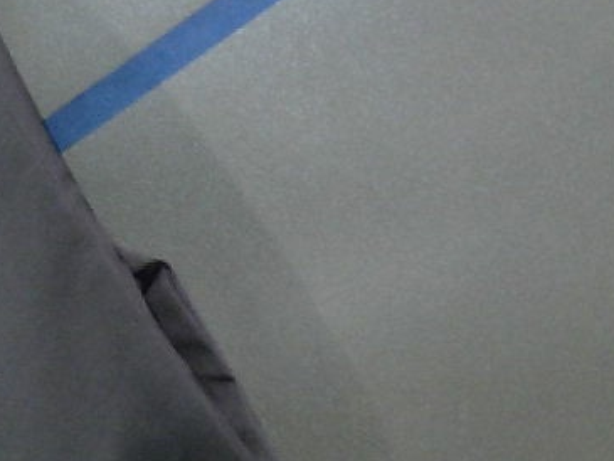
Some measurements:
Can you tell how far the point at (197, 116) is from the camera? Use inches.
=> Roughly 7.2 in from the viewpoint.
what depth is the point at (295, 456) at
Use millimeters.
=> The point at (295, 456) sits about 166 mm away.
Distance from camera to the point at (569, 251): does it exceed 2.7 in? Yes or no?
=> Yes
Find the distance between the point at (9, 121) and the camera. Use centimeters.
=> Around 18.6 cm.
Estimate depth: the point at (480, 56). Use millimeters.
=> Depth: 177 mm.
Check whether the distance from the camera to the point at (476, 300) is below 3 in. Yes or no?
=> No
